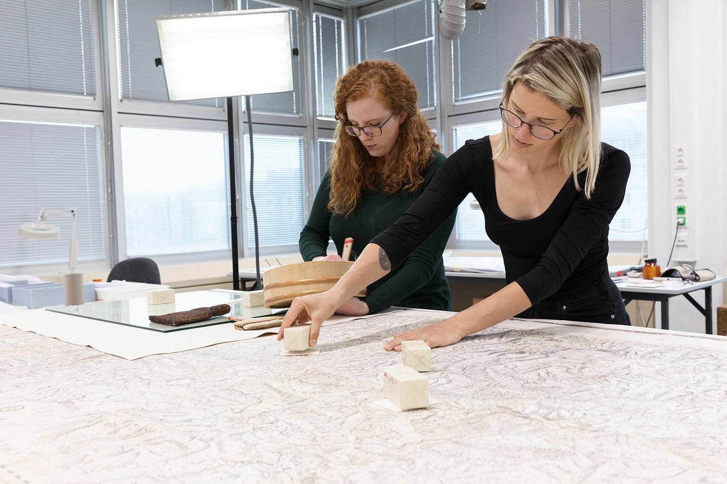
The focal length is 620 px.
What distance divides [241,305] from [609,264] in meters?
3.21

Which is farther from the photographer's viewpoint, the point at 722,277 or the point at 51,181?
the point at 51,181

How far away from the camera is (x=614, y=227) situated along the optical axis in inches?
177

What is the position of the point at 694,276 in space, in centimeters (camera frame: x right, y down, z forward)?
(170, 18, 317)

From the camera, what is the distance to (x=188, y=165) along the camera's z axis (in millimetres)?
4816

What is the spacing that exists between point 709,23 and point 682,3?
200 millimetres

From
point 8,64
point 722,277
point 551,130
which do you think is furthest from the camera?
point 8,64

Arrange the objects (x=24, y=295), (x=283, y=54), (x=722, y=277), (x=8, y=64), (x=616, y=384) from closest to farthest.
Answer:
(x=616, y=384) → (x=24, y=295) → (x=283, y=54) → (x=722, y=277) → (x=8, y=64)

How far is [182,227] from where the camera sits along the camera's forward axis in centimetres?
481

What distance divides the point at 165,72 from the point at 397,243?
1.83 m

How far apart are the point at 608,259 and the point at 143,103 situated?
351 centimetres

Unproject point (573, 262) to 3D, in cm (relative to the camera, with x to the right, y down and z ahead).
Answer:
(42, 4, 125)

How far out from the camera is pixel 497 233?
1.43 metres

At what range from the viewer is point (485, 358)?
1.03m

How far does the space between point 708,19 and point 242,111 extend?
337 cm

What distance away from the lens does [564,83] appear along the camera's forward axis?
1236 mm

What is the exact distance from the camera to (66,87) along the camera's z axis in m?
4.26

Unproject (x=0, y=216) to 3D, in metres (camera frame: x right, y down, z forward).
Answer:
(-2.31, -0.17, 3.93)

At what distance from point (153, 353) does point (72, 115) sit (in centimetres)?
369

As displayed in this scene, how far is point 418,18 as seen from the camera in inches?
217

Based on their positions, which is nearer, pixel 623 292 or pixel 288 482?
pixel 288 482

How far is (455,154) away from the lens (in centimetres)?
144

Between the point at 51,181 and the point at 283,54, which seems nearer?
the point at 283,54
